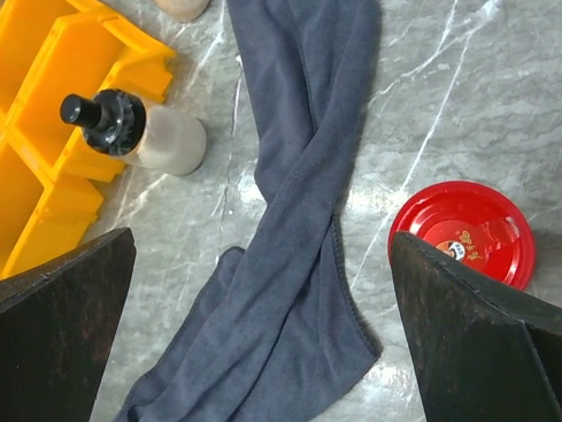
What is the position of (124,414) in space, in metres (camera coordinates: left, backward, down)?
(0.157, -0.461, 0.204)

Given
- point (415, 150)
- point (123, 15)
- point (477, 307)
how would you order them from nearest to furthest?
point (477, 307)
point (415, 150)
point (123, 15)

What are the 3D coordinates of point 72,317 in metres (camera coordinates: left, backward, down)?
(0.050, -0.109, 0.026)

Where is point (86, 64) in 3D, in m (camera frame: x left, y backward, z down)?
(0.231, -0.521, -0.173)

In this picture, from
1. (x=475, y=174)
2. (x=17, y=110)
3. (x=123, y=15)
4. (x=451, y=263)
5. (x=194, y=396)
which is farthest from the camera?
(x=123, y=15)

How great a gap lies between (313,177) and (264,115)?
88 mm

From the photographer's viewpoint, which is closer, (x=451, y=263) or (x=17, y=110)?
(x=451, y=263)

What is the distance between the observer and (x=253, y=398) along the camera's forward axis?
403 mm

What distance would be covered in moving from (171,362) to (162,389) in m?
0.03

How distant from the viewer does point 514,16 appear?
337mm

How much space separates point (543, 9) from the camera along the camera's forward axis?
12.94 inches

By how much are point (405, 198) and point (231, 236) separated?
6.65 inches

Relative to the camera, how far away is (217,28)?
1.562 ft

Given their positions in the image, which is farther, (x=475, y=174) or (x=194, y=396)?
(x=194, y=396)

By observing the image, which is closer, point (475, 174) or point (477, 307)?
point (477, 307)

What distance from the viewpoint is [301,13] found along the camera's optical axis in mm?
414

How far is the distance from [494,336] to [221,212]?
38.3 cm

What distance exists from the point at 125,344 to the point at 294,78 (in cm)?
33.0

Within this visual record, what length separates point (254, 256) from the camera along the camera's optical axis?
1.293ft

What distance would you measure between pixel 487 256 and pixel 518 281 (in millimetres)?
16

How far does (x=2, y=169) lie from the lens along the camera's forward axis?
20.50 inches

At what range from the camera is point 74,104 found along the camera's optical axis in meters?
0.35

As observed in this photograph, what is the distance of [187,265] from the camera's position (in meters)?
0.46
